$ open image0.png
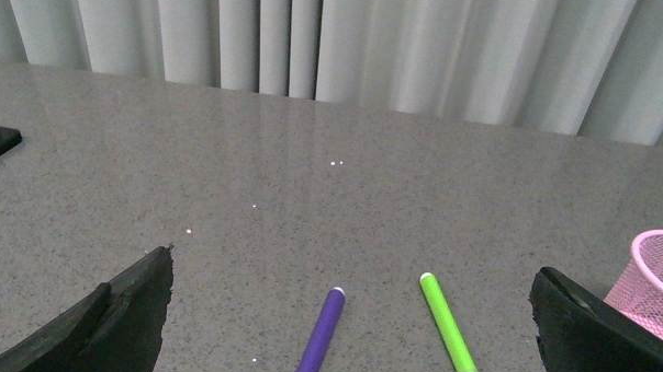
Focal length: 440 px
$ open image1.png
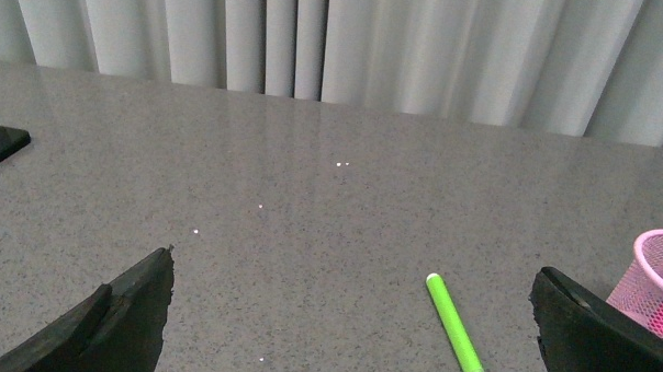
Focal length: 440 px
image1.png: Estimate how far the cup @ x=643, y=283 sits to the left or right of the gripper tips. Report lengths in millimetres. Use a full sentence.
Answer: Lining my fingers up with the cup @ x=643, y=283 takes a sideways move of 232 mm to the right.
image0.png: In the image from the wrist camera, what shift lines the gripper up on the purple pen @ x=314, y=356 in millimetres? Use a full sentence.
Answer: To center the purple pen @ x=314, y=356 on the tool axis, the gripper moves 6 mm to the left and 207 mm down.
